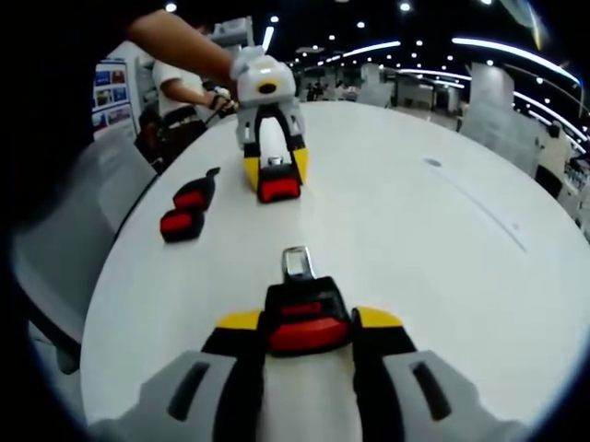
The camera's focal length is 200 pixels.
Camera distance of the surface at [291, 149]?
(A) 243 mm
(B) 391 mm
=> A
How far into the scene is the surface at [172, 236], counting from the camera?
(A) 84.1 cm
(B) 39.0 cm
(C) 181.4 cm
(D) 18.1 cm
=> D
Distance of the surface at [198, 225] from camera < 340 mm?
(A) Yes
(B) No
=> A
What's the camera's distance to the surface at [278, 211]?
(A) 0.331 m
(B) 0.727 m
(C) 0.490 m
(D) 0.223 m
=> D
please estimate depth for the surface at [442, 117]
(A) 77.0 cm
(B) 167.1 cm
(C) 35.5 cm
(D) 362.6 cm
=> D
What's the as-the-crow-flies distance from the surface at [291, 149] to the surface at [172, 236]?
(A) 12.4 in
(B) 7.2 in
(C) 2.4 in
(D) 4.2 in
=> B
